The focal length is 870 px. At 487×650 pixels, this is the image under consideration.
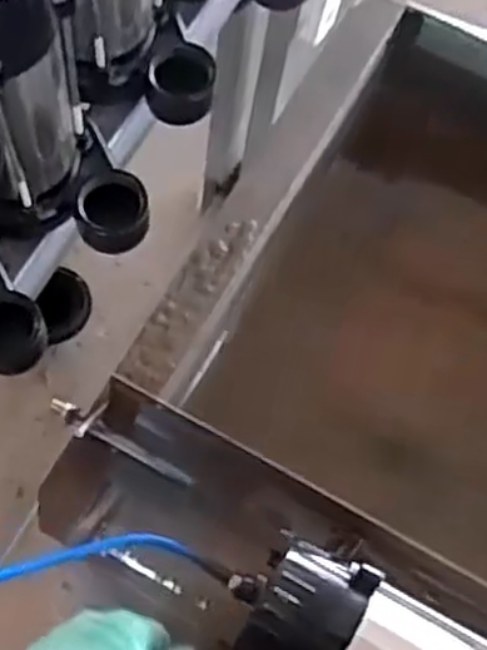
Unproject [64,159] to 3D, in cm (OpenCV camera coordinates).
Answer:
(-13.8, -12.3, 67.4)

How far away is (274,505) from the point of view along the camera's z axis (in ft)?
2.037

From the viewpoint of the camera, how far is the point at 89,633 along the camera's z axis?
499 mm

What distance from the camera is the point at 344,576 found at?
52.8 cm

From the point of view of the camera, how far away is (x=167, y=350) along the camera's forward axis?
2.198 ft

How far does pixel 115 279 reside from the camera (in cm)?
160.4

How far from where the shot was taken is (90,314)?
61.51 inches

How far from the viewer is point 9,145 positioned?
60.7 centimetres

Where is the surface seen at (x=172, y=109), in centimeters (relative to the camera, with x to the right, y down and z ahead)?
(-6.0, -16.9, 72.6)

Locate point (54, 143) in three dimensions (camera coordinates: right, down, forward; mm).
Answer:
(-142, -132, 655)

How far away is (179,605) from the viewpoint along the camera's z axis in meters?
0.666

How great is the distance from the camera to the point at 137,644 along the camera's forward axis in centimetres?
50.2
